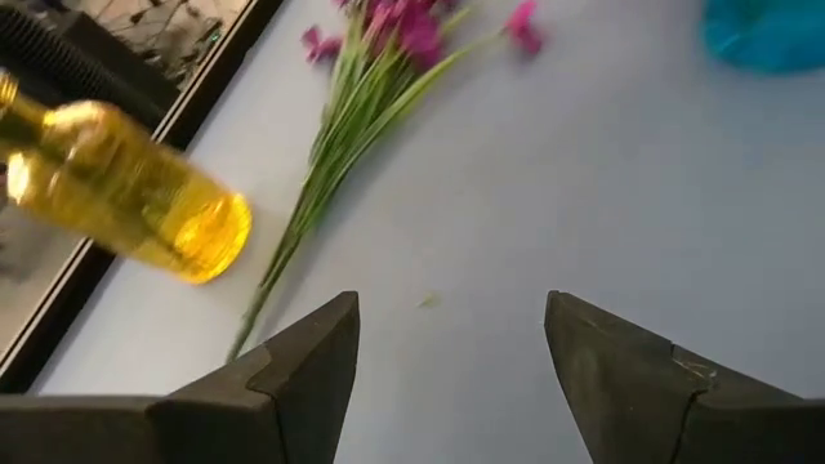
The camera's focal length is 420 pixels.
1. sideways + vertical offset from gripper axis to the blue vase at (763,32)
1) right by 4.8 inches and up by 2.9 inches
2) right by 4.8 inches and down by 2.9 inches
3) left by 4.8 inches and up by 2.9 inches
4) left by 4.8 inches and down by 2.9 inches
1
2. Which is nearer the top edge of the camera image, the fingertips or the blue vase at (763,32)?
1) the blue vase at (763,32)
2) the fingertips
1
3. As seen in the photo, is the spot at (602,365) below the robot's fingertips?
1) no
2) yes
2
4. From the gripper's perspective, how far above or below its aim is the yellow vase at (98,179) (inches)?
Up by 0.5 inches.
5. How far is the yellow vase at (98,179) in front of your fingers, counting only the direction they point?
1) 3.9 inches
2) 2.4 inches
1
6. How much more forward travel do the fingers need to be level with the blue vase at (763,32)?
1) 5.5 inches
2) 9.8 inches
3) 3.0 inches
3
